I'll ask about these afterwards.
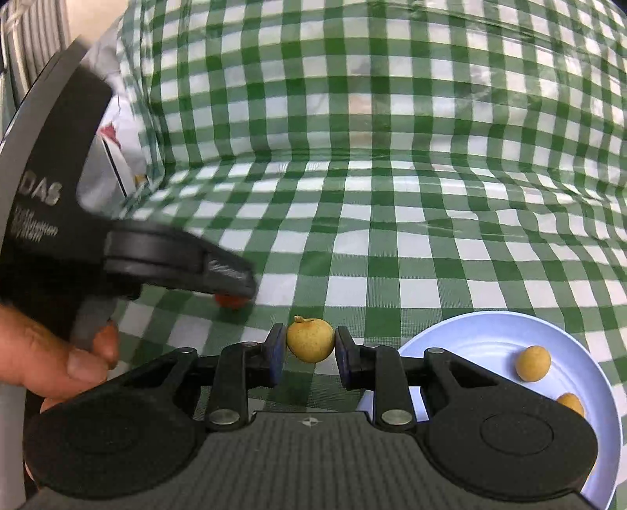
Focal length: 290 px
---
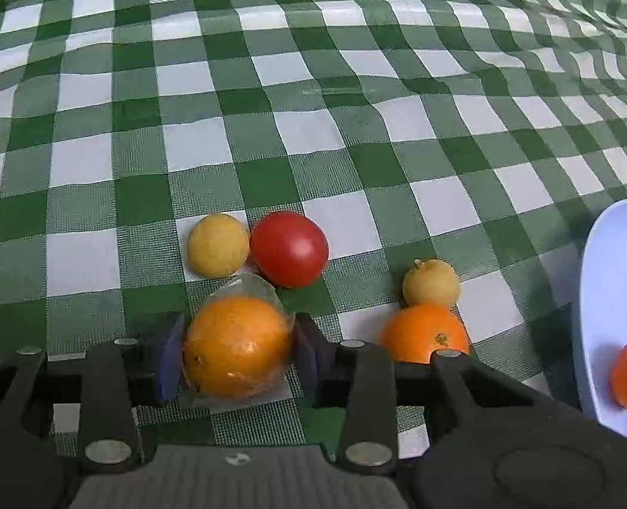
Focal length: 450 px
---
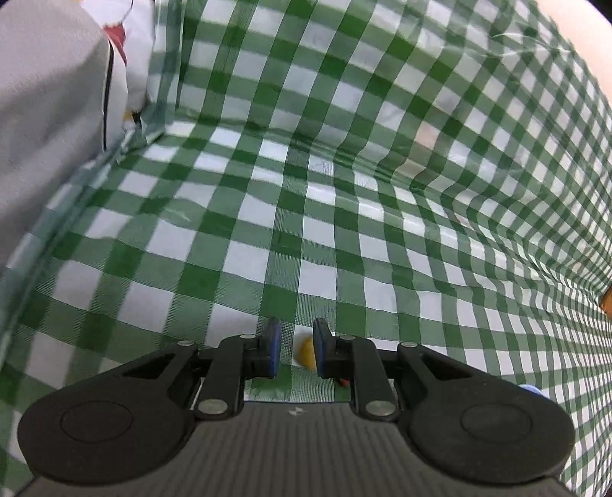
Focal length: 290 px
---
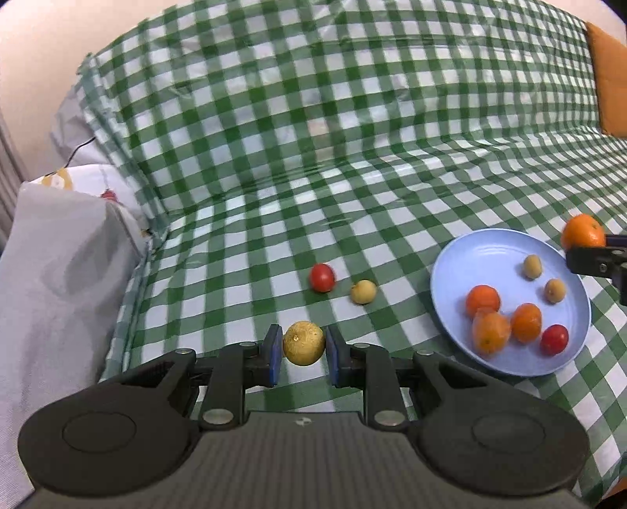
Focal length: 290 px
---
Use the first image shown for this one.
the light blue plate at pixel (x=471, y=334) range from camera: 0.180 metres
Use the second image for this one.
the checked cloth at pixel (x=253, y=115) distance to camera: 0.236 metres
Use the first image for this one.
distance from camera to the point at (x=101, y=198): 0.348 metres
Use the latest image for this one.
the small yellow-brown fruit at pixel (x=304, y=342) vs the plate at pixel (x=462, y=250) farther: the plate
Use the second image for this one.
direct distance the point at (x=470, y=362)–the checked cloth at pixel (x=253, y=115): 0.188 metres
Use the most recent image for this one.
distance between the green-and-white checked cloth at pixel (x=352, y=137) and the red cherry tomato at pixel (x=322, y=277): 0.324 metres
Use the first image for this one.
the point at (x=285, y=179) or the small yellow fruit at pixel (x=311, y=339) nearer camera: the small yellow fruit at pixel (x=311, y=339)
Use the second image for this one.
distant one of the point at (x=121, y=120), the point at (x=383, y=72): the point at (x=383, y=72)
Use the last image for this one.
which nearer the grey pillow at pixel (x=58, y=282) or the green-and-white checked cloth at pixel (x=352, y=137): the grey pillow
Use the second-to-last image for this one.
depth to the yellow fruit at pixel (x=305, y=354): 0.194 metres
